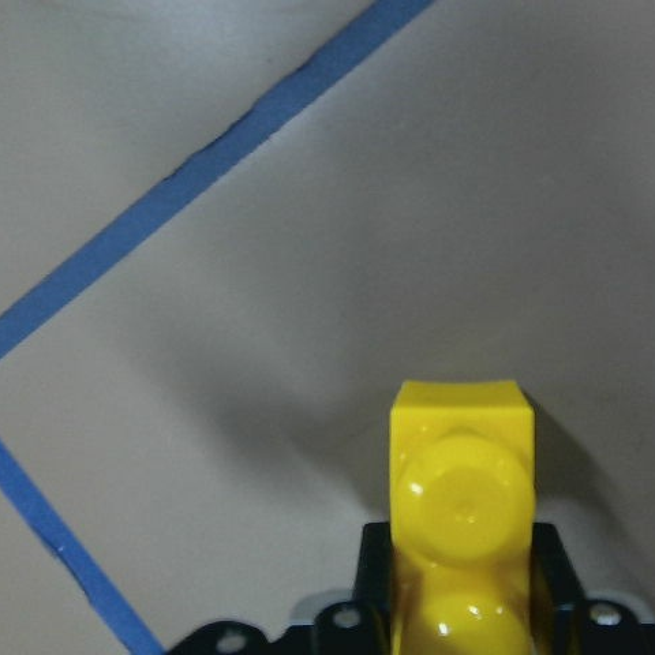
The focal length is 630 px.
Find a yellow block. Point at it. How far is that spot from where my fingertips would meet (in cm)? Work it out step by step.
Where the fingertips would meet: at (464, 557), depth ≈ 16.0 cm
Yellow block: at (461, 437), depth ≈ 13.4 cm
Ahead = object depth - fingertip depth = 13.4 - 16.0 = -2.6 cm
Right of the fingertips ≈ -0.3 cm
Down from the fingertips ≈ -3.5 cm
Total distance = sqrt(ahead^2 + right^2 + down^2) = sqrt((-2.6)^2 + (-0.3)^2 + (-3.5)^2) = 4.4 cm
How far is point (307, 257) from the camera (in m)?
0.175
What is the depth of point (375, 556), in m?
0.140
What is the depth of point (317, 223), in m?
0.174
